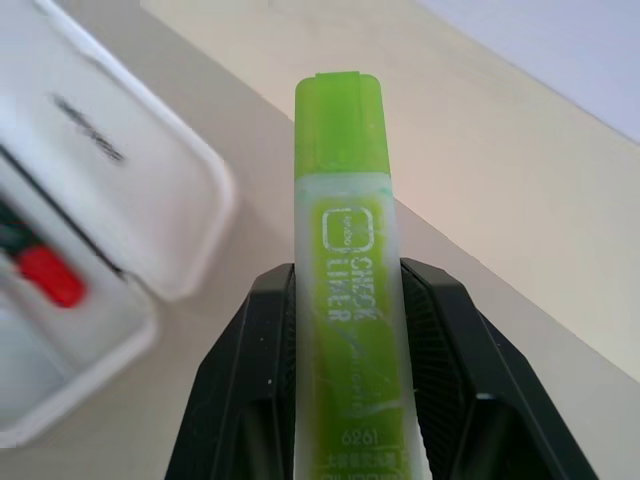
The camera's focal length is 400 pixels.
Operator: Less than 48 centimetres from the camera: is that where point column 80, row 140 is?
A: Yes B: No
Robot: A
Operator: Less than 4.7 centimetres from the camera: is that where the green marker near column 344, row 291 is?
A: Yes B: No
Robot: B
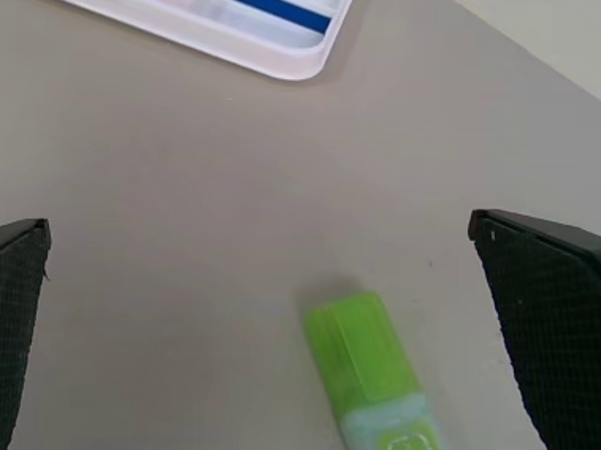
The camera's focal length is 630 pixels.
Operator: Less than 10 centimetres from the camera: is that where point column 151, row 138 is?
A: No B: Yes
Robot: A
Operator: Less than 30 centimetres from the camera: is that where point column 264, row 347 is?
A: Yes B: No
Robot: A
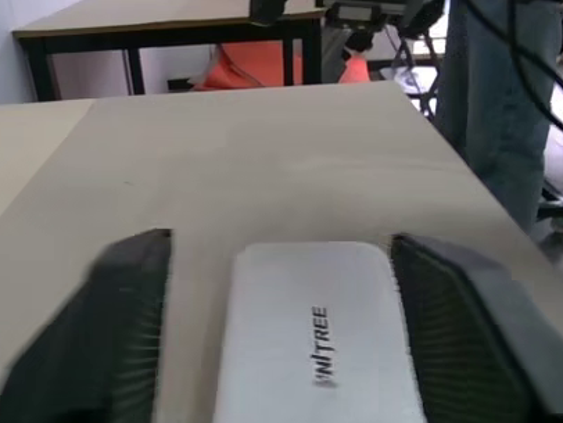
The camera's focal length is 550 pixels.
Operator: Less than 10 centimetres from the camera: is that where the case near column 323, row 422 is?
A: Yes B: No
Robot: B
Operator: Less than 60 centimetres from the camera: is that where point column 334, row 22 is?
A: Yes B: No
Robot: A
